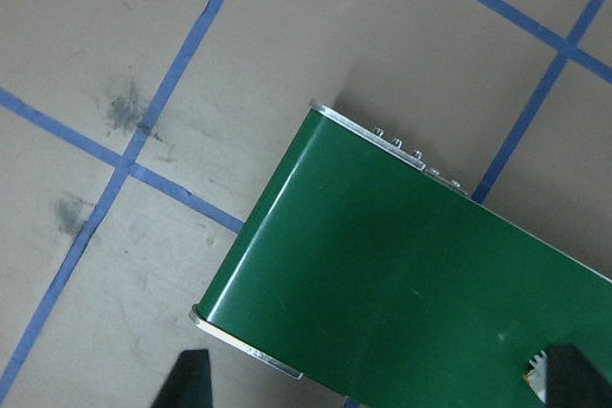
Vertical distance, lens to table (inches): 16.1
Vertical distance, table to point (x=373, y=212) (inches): 2.7
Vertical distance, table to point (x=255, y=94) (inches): 0.0
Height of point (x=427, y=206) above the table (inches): 2.7
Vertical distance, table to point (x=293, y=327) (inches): 2.8
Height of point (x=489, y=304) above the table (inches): 2.7
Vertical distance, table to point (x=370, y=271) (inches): 2.7
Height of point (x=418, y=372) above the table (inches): 2.7
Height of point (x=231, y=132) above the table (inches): 0.0
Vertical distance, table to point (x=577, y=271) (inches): 2.7
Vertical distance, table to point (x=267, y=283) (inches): 2.7
